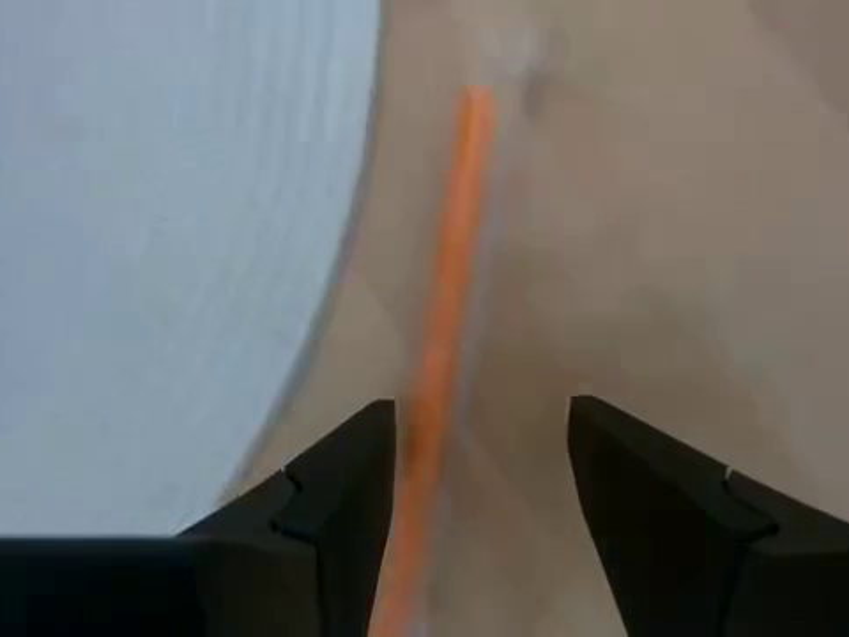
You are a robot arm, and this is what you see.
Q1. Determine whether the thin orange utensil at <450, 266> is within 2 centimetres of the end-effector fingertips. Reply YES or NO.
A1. NO

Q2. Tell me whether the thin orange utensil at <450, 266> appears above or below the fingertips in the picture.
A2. above

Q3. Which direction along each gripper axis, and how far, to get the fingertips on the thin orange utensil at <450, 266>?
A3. left 0.5 centimetres, up 2.4 centimetres, forward 2.2 centimetres

